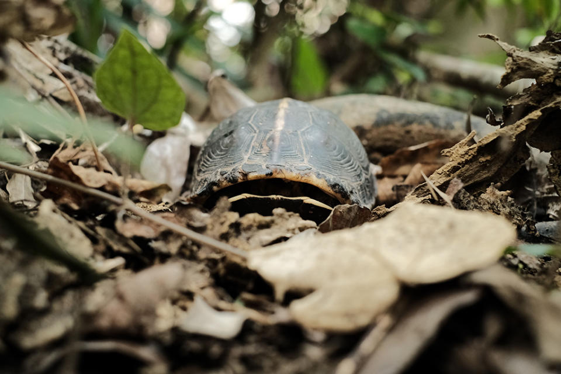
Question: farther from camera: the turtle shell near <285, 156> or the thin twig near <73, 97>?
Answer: the turtle shell

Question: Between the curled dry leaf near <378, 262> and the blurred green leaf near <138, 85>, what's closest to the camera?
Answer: the curled dry leaf

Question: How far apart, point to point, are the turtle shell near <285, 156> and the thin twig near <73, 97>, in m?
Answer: roughly 0.153 m

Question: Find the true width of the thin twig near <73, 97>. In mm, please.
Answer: roughly 3 mm

